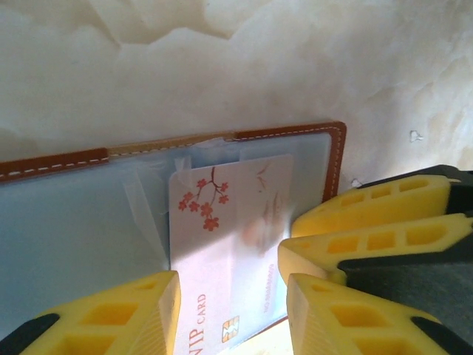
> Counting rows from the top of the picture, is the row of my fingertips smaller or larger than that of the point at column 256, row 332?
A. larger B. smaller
B. smaller
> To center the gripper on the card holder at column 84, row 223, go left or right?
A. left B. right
A. left
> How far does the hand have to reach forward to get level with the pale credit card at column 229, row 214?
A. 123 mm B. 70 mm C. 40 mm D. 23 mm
D. 23 mm
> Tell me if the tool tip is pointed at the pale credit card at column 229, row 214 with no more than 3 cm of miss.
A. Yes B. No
A. Yes
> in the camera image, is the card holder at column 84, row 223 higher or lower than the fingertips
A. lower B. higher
B. higher
